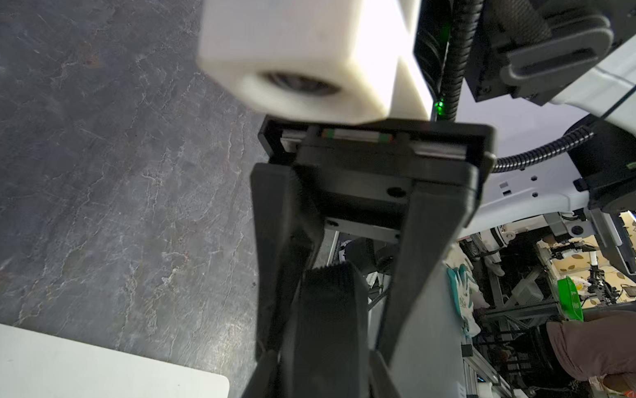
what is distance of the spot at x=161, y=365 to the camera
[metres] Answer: 0.237 metres.
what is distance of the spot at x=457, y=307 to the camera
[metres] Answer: 0.762 metres.
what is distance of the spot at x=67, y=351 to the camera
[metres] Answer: 0.199 metres.
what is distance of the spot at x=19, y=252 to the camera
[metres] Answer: 0.211 metres.
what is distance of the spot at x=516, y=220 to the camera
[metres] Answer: 0.327 metres.
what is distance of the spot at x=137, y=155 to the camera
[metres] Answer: 0.309 metres.
